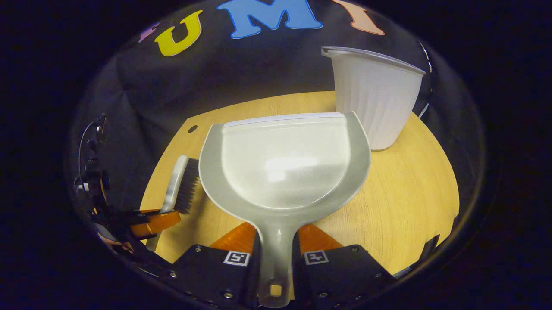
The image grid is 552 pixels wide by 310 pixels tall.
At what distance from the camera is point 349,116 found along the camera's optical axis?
15.5 centimetres

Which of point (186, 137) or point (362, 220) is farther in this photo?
point (186, 137)

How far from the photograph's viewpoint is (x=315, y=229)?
102 mm

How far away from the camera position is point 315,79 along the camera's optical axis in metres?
0.431

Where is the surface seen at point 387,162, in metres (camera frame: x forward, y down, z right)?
(0.227, 0.010, 0.238)

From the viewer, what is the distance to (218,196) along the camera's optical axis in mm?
136

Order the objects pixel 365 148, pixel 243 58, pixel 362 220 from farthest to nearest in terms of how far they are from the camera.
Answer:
pixel 243 58, pixel 362 220, pixel 365 148

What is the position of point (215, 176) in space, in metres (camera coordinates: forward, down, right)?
(0.155, 0.025, -0.074)

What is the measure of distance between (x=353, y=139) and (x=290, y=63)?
43.0cm

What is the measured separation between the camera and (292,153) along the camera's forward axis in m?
0.163

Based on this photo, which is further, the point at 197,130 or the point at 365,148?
the point at 197,130

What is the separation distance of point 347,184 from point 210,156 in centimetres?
16.7

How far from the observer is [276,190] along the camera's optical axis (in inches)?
6.10

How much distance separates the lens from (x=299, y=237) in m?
0.093

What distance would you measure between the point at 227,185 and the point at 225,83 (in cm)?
49.2

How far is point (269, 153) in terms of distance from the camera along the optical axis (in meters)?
0.167

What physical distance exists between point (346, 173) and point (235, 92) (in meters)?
0.529

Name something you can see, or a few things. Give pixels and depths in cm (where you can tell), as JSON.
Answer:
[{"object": "bin", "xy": [373, 97]}, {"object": "desktop", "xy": [409, 189]}, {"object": "pale dustpan", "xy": [284, 168], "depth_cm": 16.1}, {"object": "broom", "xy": [179, 185]}]
